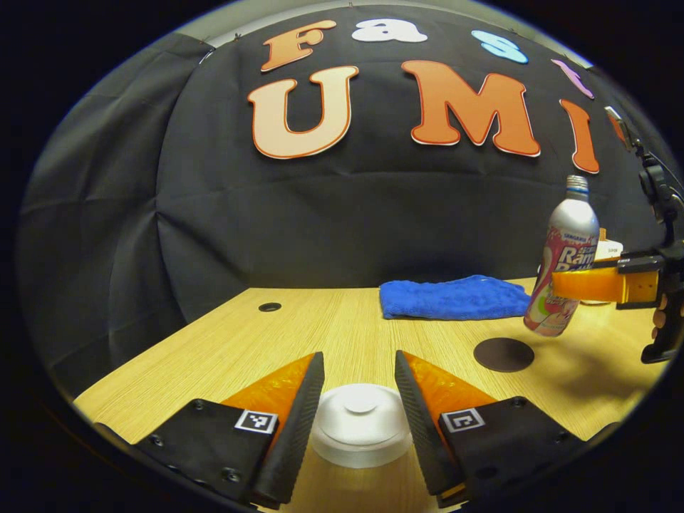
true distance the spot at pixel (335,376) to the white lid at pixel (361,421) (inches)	5.6
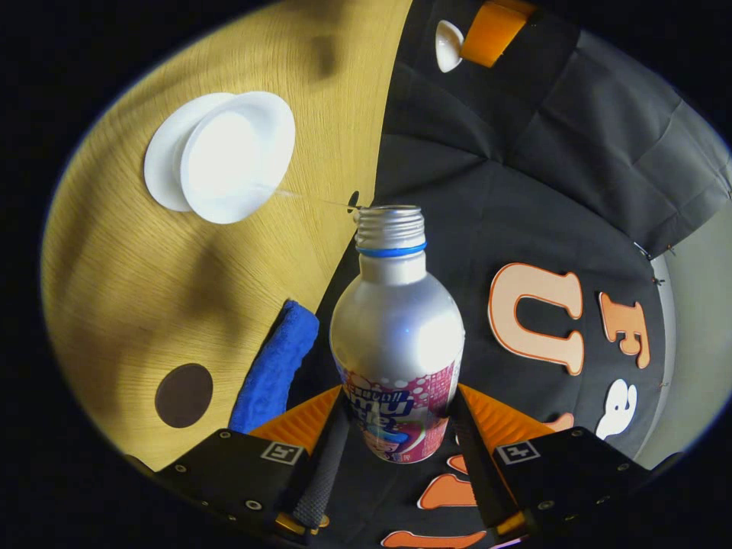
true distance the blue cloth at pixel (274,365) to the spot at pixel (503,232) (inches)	23.9
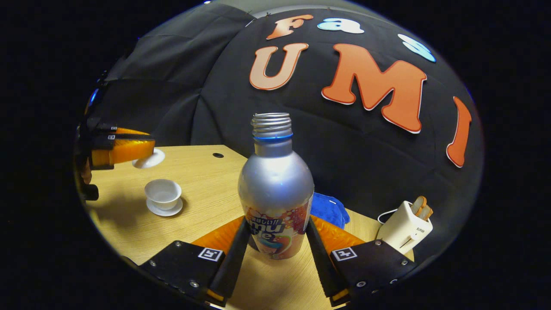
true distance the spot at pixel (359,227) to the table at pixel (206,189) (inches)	17.7
